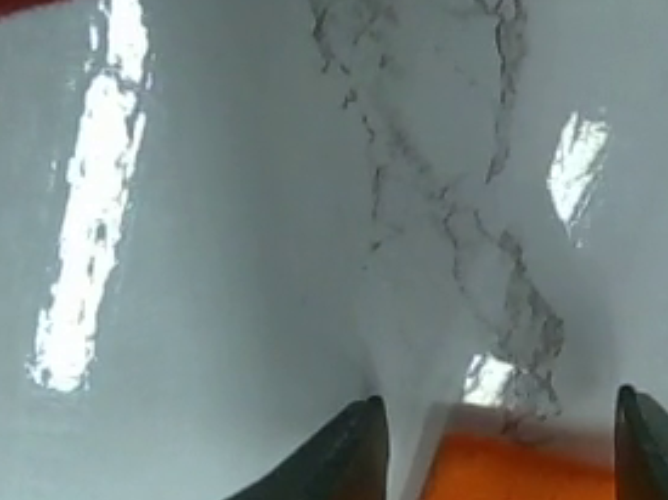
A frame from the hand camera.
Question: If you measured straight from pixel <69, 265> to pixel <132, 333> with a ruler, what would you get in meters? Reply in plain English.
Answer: Measured in 3D, the distance from pixel <69, 265> to pixel <132, 333> is 0.013 metres.

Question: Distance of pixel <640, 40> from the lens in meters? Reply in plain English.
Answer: From the viewpoint of this photo, pixel <640, 40> is 0.128 metres away.

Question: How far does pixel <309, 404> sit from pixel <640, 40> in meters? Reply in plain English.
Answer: Pixel <640, 40> and pixel <309, 404> are 0.074 metres apart.

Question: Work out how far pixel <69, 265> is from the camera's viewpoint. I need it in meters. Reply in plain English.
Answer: Seen from the camera, pixel <69, 265> lies at a depth of 0.140 metres.

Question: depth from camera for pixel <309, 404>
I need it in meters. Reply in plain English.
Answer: Pixel <309, 404> appears at a camera distance of 0.151 metres.

